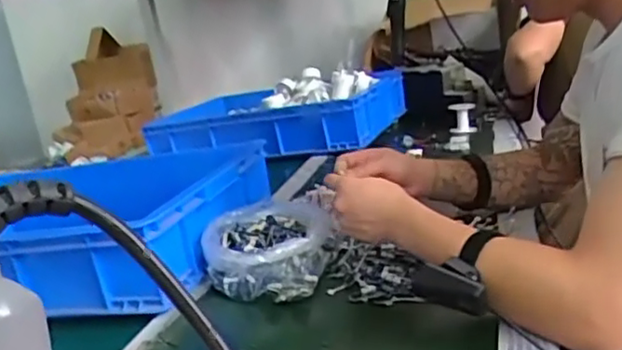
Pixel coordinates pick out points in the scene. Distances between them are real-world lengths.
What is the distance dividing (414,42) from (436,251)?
4.852 feet

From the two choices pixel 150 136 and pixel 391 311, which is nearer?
pixel 391 311

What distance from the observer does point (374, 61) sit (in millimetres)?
2114

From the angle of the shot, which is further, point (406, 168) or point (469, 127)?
point (469, 127)

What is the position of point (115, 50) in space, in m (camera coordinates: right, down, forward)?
(-0.751, -0.479, 2.454)

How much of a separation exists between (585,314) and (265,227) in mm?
458

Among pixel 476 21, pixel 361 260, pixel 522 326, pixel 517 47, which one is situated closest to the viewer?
pixel 522 326

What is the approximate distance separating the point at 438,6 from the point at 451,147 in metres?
0.683

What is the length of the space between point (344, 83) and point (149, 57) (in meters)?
1.116

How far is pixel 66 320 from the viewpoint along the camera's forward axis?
0.795m

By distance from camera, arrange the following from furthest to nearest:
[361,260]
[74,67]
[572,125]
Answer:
1. [74,67]
2. [572,125]
3. [361,260]

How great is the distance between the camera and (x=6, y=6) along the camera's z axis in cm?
238.1

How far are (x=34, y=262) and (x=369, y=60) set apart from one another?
148.5 centimetres

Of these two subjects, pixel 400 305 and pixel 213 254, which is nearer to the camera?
pixel 400 305

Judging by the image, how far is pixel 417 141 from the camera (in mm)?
1461

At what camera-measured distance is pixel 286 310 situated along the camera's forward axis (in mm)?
738

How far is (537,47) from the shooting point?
54.13 inches

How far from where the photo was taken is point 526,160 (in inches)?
37.31

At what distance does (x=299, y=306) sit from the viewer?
733 mm

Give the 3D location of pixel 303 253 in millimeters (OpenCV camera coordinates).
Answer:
(-10, 97, 788)

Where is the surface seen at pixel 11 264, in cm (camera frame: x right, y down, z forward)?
(-37.1, 11.1, 78.9)

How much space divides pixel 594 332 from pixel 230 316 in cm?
40.7

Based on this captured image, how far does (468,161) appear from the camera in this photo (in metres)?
0.890
